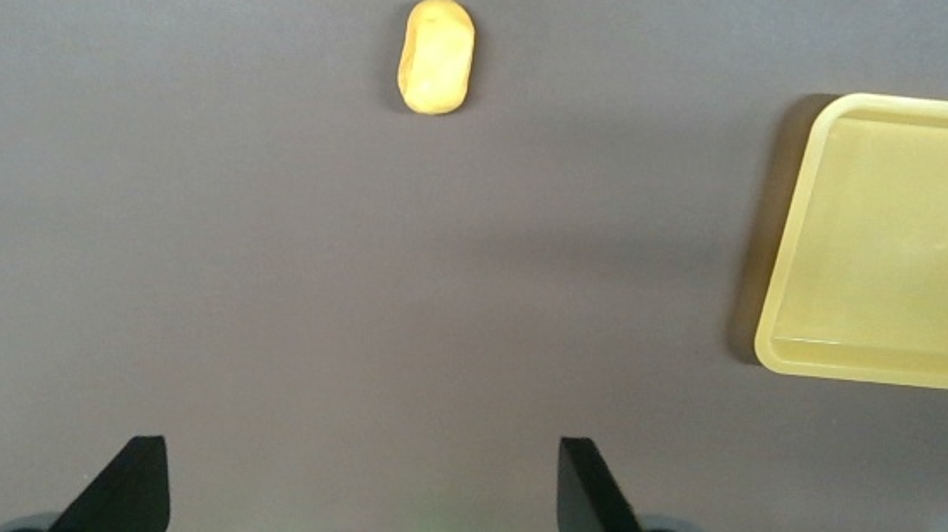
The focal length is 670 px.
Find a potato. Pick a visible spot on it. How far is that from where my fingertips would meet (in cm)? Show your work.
Where the fingertips would meet: at (363, 481), depth ≈ 16.4 cm
Potato: at (435, 55), depth ≈ 52.5 cm
Ahead = object depth − fingertip depth = 52.5 − 16.4 = 36.1 cm
Right of the fingertips ≈ 3.4 cm
Down from the fingertips ≈ -20.1 cm
Total distance = √(ahead² + right² + down²) = √(36.1² + 3.4² + (-20.1)²) = 41.5 cm
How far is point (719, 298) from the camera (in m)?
0.626
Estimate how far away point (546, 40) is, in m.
0.567
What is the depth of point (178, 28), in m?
0.571
